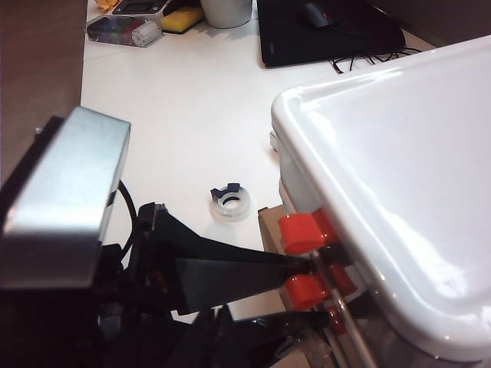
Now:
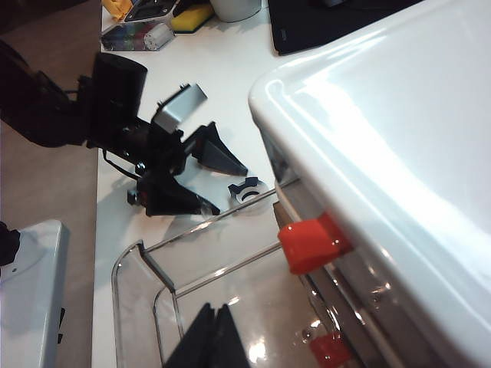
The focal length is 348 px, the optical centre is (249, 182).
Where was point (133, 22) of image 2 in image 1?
[121, 16]
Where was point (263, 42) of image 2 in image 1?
[251, 53]
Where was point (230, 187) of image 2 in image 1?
[212, 191]
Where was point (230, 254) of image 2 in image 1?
hidden
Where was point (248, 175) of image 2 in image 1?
[231, 181]
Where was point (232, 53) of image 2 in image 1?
[220, 59]
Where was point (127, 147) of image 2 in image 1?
hidden
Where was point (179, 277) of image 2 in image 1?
hidden
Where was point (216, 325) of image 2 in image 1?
on the gripper
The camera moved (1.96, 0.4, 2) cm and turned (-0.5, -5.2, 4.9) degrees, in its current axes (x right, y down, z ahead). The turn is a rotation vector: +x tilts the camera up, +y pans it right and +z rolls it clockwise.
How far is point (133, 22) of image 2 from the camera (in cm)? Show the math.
In image 1: (121, 16)
Lens distortion: small
With the camera's turn undone = (121, 16) rotated by (0.5, 5.2, -4.9) degrees = (142, 27)
Disparity in x = 142 − 133 = 9 px, too small to triangulate
Estimated depth ≈ 91.7 cm
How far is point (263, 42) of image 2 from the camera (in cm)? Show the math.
In image 1: (251, 53)
Lens distortion: small
With the camera's turn undone = (251, 53) rotated by (0.5, 5.2, -4.9) degrees = (271, 48)
Disparity in x = 271 − 263 = 8 px, too small to triangulate
Estimated depth ≈ 73.4 cm
